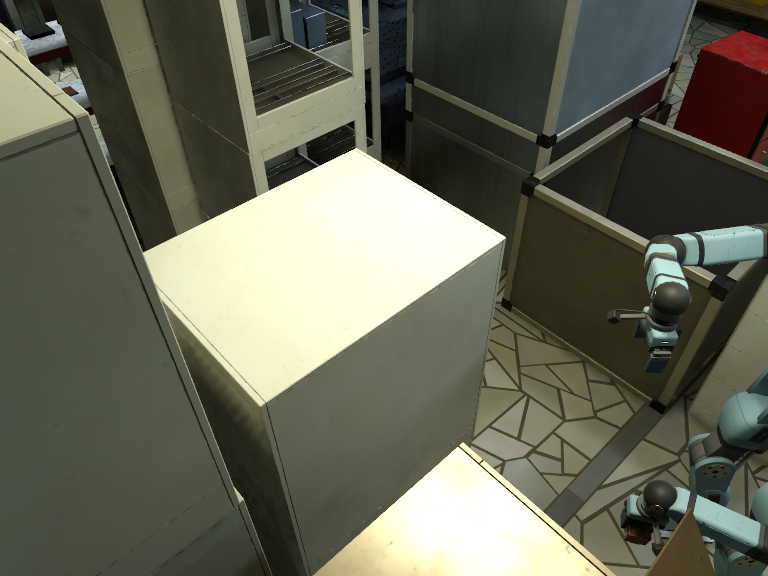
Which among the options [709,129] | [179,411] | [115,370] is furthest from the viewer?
[709,129]

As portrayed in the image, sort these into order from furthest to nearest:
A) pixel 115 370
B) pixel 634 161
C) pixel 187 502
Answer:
pixel 634 161
pixel 187 502
pixel 115 370

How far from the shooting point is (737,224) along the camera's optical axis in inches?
125.12

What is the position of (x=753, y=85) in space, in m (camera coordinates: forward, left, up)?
(3.566, -2.158, 1.183)

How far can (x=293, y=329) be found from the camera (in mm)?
1176

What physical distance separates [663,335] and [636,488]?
5.377ft

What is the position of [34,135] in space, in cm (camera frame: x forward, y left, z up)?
(45.2, 25.9, 11.3)

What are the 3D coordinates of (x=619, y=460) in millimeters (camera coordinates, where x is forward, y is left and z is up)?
(2783, -1073, -786)

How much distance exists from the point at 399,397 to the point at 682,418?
2101mm

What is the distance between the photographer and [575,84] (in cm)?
287.7

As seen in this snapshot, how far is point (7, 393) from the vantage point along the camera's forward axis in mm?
549

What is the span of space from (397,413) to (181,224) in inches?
81.72

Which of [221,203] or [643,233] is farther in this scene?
[643,233]

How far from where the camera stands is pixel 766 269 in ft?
9.50

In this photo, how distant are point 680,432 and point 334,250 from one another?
7.508ft

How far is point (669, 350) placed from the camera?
1.36 m

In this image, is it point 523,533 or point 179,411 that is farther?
point 523,533

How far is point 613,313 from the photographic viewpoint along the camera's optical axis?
1379 millimetres

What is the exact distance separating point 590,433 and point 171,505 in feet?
8.07

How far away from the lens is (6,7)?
18.633 ft

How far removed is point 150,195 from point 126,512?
8.734 ft

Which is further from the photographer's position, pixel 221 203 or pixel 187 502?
pixel 221 203

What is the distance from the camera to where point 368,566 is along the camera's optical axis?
85.7cm
